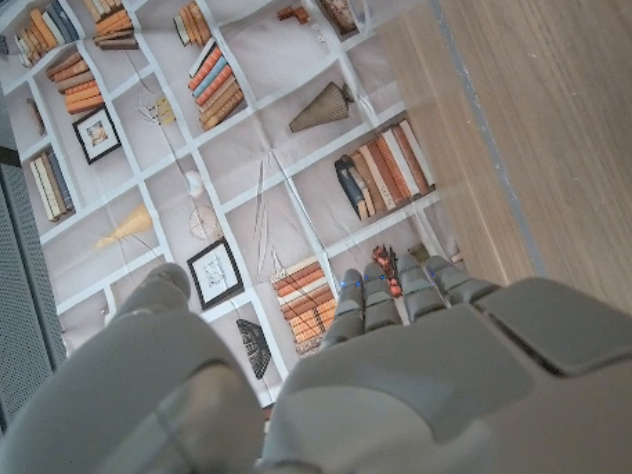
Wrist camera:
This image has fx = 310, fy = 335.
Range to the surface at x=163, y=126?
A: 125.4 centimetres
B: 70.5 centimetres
B
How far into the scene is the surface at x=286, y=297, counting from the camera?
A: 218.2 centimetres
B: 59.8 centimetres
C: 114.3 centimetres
B
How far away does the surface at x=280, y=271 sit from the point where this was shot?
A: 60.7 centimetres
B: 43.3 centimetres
A
